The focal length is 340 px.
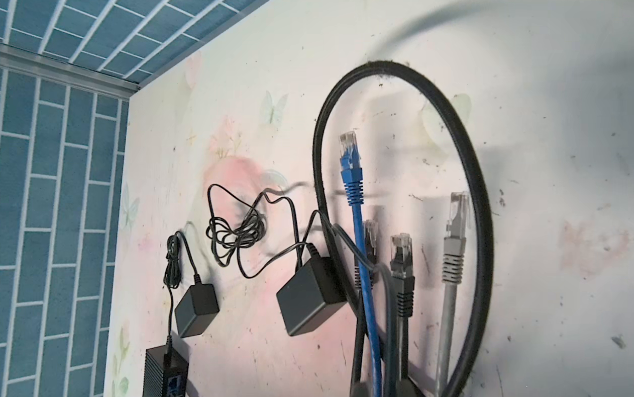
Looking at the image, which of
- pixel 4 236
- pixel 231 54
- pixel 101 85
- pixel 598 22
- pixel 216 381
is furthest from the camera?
pixel 101 85

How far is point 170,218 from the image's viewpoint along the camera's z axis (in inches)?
21.22

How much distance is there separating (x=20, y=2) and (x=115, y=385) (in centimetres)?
57.6

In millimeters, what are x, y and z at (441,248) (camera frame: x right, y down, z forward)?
(75, 29, 193)

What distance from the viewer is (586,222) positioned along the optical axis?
13.6cm

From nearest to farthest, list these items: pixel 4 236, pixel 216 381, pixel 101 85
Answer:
pixel 216 381 < pixel 4 236 < pixel 101 85

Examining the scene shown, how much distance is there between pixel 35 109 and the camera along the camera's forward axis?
0.735m

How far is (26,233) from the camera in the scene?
0.723m

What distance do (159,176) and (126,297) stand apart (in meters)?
0.228

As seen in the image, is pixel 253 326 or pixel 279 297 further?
pixel 253 326

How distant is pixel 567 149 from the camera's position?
0.145m

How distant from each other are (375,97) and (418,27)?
5.2cm

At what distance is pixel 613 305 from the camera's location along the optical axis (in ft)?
0.412

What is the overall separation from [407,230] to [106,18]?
0.547m

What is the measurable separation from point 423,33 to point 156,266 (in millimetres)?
507

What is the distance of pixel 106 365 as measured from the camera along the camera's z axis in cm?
79.4

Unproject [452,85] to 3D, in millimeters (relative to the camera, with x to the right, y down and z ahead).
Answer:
(83, -64, 197)

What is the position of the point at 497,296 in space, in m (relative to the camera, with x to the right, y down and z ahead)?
(0.095, 0.049, 0.165)

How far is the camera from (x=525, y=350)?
0.498 ft

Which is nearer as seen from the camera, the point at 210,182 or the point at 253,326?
the point at 253,326

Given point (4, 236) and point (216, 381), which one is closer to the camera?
point (216, 381)

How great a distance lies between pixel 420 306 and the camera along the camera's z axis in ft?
0.655

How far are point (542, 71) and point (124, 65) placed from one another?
0.753m
